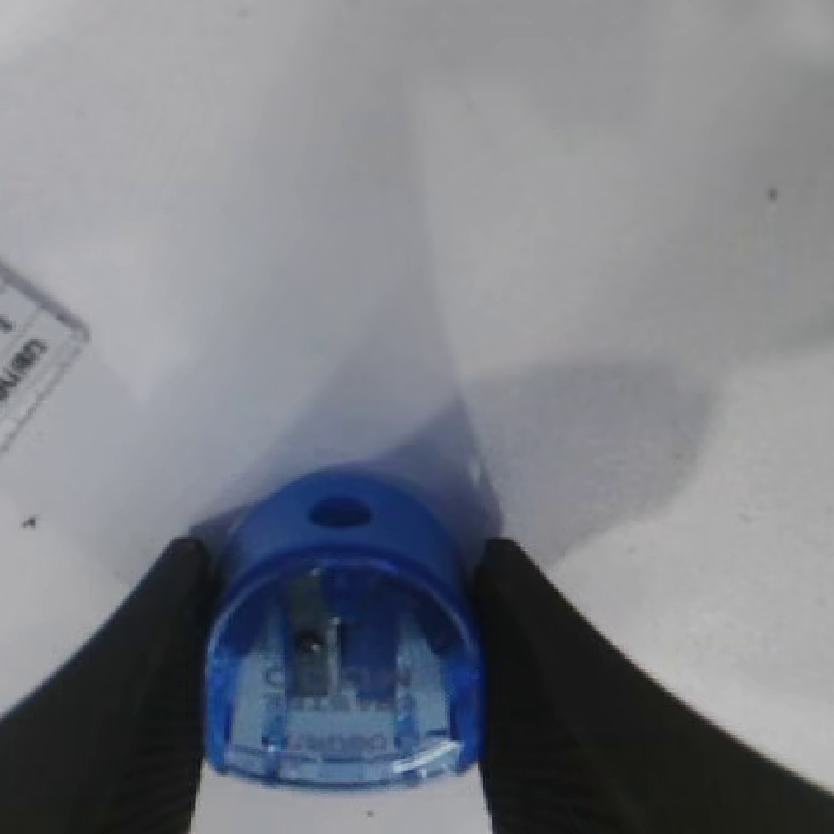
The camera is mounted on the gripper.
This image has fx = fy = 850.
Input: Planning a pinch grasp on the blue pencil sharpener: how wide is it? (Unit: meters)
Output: 0.032 m
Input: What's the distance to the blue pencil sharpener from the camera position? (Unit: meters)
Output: 0.103 m
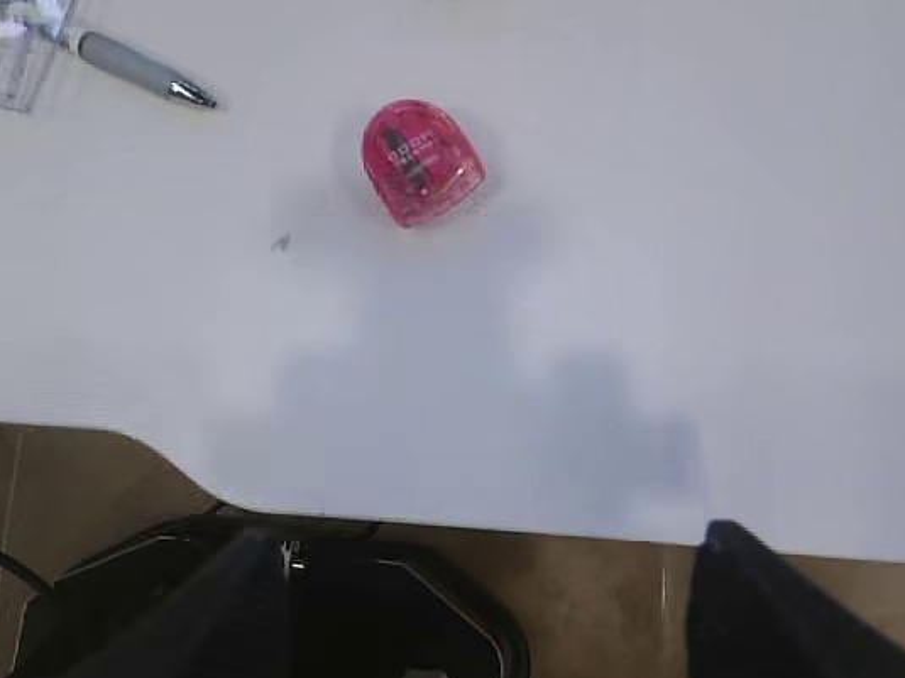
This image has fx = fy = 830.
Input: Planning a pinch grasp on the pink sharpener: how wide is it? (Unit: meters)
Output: 0.037 m
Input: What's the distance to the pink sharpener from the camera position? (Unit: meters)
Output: 0.287 m
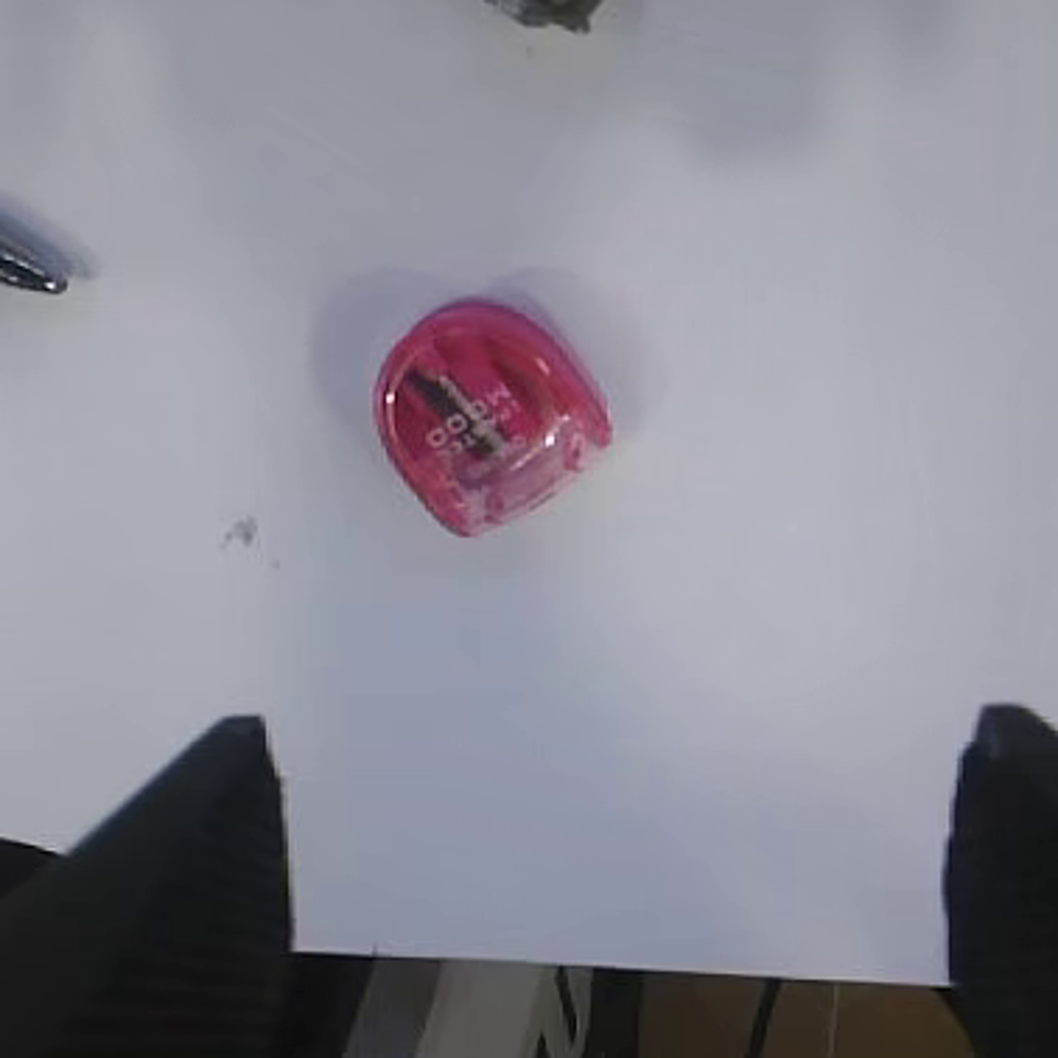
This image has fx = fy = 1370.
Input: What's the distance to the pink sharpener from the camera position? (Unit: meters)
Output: 0.249 m
